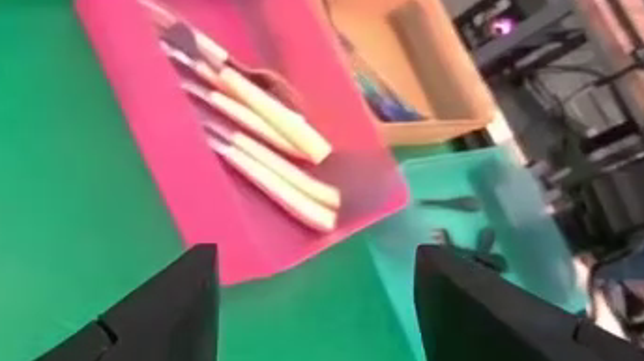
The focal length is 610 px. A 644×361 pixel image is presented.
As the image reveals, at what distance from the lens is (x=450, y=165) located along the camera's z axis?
0.694 metres

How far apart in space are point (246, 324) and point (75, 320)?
12.2 cm

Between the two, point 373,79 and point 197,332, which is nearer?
point 197,332

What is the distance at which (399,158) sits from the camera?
0.641 metres

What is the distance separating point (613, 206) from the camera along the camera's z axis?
66.5cm

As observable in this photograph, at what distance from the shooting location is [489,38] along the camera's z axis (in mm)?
2580

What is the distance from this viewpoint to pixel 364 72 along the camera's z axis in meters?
0.658

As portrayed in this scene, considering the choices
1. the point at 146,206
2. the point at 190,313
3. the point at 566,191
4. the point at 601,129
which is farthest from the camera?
the point at 601,129

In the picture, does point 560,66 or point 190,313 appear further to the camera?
point 560,66

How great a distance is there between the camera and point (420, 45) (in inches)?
29.98

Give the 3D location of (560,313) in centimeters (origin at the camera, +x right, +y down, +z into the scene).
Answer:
(3.0, 1.7, 8.1)

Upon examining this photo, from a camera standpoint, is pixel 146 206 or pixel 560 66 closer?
pixel 146 206

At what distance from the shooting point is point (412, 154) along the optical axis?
26.22 inches

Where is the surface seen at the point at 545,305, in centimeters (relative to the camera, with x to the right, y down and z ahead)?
(2.9, 1.6, 8.3)

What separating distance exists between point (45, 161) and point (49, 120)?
0.029 meters

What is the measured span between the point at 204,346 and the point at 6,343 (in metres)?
0.257

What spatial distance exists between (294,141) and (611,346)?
43.4cm

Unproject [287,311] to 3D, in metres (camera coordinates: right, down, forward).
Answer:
(-0.026, 0.095, 0.444)

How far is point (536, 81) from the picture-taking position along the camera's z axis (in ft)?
9.613

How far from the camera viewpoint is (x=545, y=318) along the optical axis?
79 mm

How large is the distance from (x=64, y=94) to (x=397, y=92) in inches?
16.63

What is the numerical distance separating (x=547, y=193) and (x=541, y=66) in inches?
93.10

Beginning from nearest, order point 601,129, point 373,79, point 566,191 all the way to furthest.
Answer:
point 373,79 → point 566,191 → point 601,129
